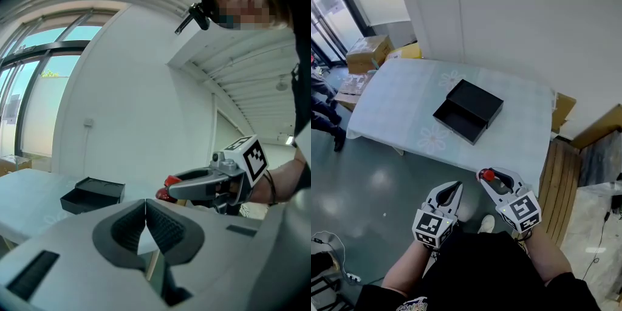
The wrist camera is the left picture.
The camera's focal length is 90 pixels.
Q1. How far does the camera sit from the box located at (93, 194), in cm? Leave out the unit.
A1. 36.5

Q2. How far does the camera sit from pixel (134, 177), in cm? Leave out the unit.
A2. 105.4

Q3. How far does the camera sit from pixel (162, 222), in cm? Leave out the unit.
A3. 7.3

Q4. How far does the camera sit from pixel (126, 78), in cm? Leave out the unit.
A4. 87.1

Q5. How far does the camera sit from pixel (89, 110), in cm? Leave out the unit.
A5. 76.4

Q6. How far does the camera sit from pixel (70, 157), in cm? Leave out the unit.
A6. 73.5

